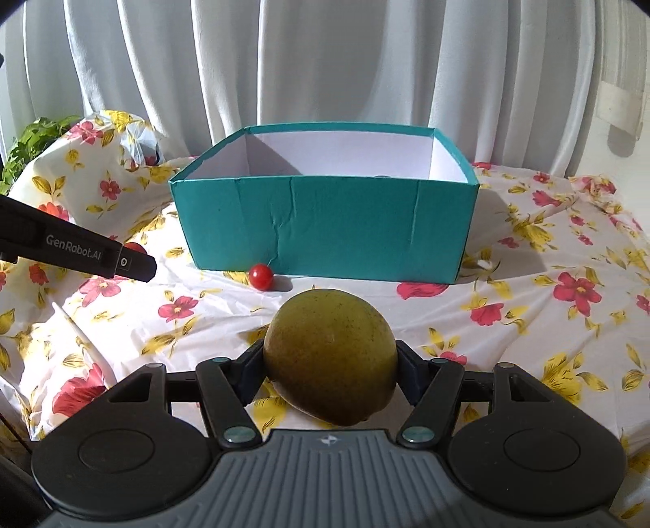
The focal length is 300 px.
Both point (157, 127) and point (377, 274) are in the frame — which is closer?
point (377, 274)

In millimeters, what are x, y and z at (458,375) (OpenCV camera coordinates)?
(39, 31, 82)

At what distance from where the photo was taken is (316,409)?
103 millimetres

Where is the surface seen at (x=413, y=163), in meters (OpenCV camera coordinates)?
(0.124, -0.160, 0.413)

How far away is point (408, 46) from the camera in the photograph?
1.415 ft

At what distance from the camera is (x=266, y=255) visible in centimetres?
29.6

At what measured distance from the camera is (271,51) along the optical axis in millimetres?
429

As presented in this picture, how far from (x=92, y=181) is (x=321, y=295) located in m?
0.522

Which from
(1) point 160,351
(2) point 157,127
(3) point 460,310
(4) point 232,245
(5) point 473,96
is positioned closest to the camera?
(1) point 160,351

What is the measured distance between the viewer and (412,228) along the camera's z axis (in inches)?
10.09

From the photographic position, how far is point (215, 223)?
0.278m

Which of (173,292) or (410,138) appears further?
(410,138)

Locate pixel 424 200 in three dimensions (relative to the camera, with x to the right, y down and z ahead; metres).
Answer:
(0.079, -0.060, 0.237)

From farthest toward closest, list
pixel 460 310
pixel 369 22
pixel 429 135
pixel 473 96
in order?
pixel 473 96 > pixel 369 22 > pixel 429 135 > pixel 460 310

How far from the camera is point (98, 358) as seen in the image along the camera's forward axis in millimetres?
216

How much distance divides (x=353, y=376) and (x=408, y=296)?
0.194 m

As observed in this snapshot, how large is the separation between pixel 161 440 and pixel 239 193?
9.17 inches

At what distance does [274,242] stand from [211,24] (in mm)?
462

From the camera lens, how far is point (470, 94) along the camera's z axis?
47.0 centimetres

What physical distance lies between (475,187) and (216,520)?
0.854ft

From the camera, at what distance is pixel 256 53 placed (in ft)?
1.496

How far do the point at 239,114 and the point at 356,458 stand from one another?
621mm

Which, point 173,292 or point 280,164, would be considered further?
point 280,164
